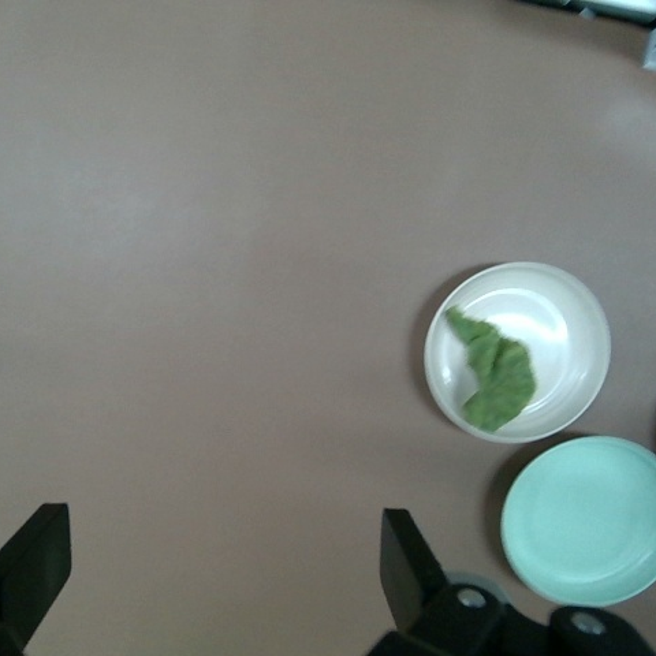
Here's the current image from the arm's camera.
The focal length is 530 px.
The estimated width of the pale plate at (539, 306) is 20.0 cm.
